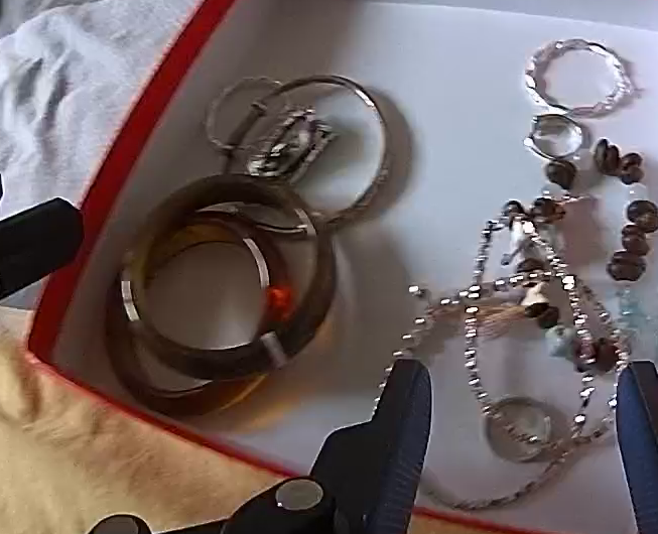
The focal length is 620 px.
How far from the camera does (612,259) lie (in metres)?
0.18

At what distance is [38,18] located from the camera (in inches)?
14.78

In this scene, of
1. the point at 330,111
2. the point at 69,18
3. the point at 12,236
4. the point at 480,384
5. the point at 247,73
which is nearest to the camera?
the point at 12,236

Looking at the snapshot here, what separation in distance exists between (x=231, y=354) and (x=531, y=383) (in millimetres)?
92

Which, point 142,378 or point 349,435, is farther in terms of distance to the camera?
point 142,378

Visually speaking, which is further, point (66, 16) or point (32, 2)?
point (32, 2)

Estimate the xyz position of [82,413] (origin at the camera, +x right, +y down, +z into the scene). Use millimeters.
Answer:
(-97, 55, 221)

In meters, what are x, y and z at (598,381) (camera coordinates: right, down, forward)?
(0.078, 0.035, 0.170)

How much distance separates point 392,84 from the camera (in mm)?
243

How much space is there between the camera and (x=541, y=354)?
180 mm

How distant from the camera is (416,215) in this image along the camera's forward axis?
21.5 cm

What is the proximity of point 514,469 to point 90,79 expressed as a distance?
28.3 cm

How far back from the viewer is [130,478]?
0.20 m

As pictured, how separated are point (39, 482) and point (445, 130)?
8.06 inches

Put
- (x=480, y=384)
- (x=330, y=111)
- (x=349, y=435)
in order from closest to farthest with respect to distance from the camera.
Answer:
(x=349, y=435) < (x=480, y=384) < (x=330, y=111)

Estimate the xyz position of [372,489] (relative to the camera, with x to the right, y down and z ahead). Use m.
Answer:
(0.005, 0.031, 0.083)

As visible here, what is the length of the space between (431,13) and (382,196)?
0.09m

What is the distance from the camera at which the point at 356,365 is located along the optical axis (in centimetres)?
19.8

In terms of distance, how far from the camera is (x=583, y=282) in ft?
0.59

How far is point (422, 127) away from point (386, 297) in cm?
6.9

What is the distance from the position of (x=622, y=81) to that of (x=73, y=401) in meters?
0.24

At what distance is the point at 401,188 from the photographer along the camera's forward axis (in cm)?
22.1

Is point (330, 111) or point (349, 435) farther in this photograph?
point (330, 111)
